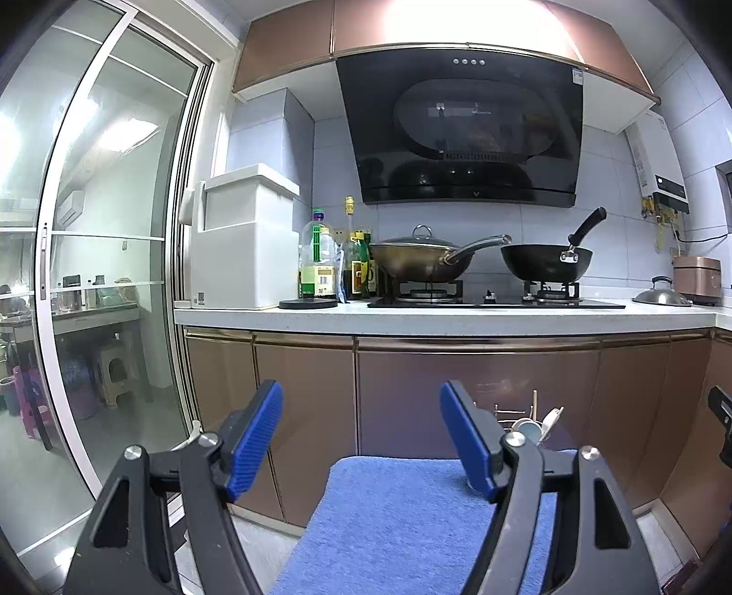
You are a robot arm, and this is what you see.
Prompt: Can you tell how far the surface at [551, 139] is from the camera?
Response: approximately 59.8 centimeters

Prompt: Work out how far the surface at [409, 509] is from the camera's viewpoint.
Response: approximately 40.2 centimeters

Prompt: If you measured from the camera, would the surface at [324, 314] or the surface at [429, 140] be closer?
Response: the surface at [324, 314]

Prompt: Could you check which is nearer to the camera, the surface at [244, 199] or the surface at [398, 268]?
Response: the surface at [244, 199]

